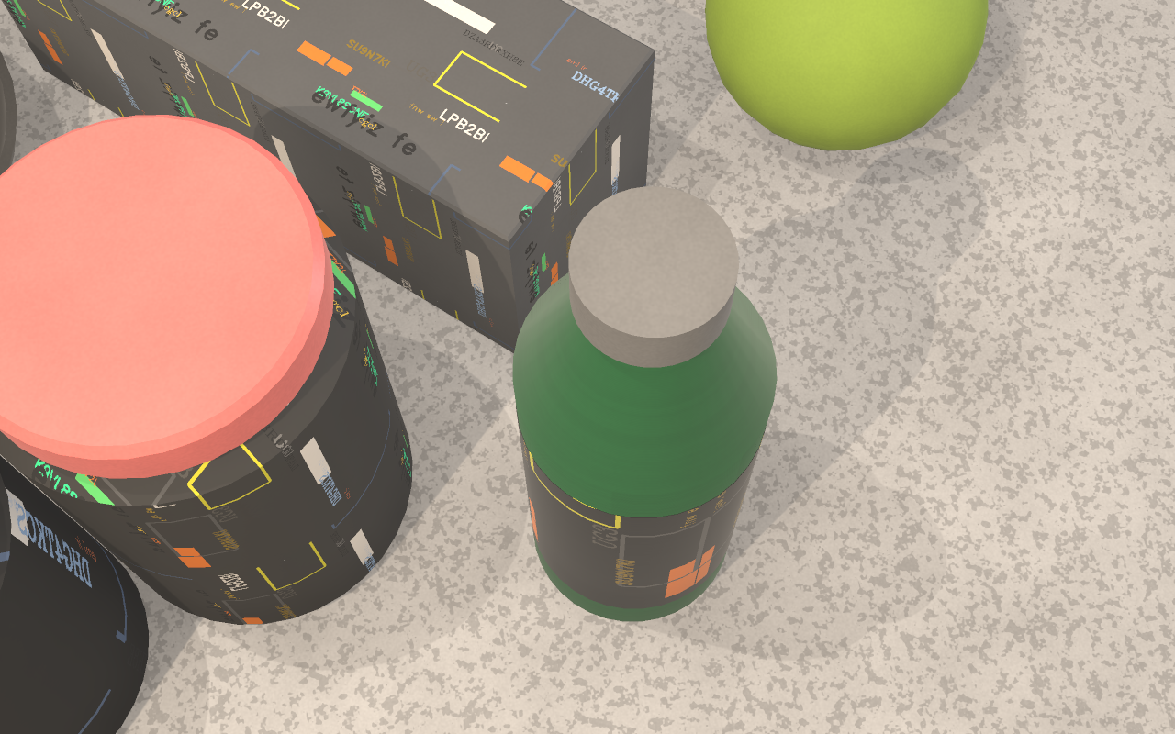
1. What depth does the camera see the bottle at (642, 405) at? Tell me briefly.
That's 26.8 cm.
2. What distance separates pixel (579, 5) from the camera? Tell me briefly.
Maybe 46.6 cm.
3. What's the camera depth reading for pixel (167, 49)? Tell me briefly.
The camera is 37.7 cm from pixel (167, 49).
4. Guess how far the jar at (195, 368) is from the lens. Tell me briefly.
I'd say 27.4 cm.
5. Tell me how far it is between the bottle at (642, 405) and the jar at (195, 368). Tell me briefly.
Roughly 8.6 cm.
